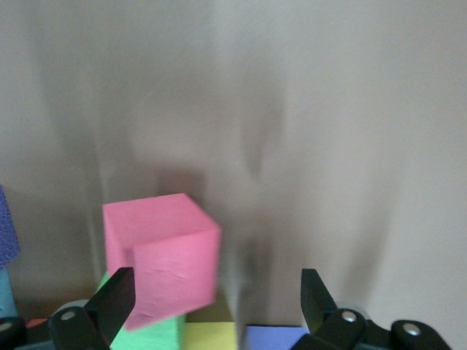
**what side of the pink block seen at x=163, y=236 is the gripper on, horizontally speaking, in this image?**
right

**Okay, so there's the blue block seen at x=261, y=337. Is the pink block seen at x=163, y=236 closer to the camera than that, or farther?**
closer

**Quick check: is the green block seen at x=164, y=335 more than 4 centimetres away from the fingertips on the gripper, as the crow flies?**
yes

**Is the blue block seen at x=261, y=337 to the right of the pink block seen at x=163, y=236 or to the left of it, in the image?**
right

